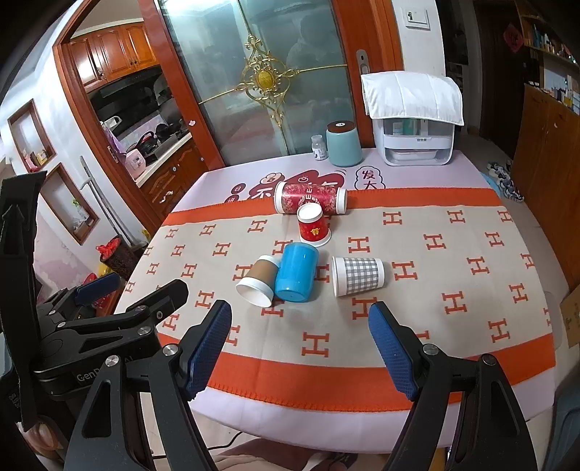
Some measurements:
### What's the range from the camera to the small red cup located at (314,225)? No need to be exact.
Around 0.50 metres.

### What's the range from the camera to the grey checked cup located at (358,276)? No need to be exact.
Around 0.39 metres.

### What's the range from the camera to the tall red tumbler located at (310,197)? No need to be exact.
Around 0.56 metres.

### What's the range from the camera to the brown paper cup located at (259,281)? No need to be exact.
Around 0.43 metres.

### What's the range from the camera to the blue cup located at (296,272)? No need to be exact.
Around 0.43 metres.

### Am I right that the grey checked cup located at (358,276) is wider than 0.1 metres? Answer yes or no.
no

